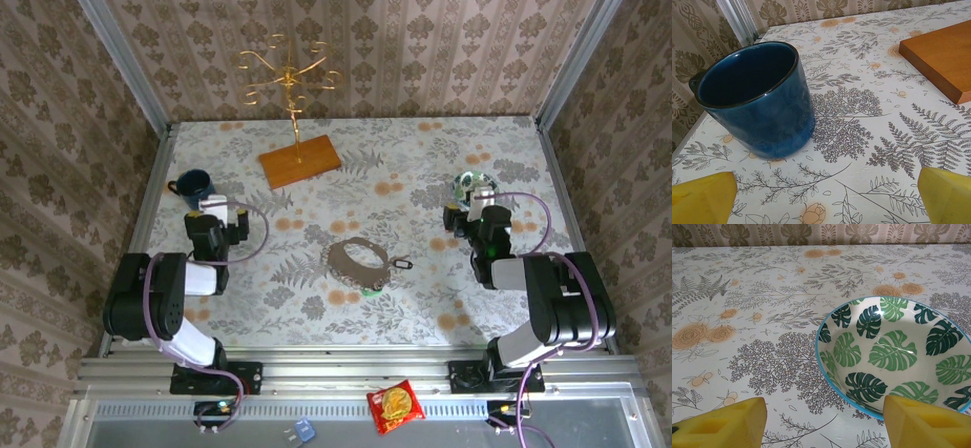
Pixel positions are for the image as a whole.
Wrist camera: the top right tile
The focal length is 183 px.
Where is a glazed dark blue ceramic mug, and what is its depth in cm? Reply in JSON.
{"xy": [758, 100], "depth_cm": 12.2}
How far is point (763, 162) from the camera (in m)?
0.189
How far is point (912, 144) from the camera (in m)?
0.171
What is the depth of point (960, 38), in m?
0.234
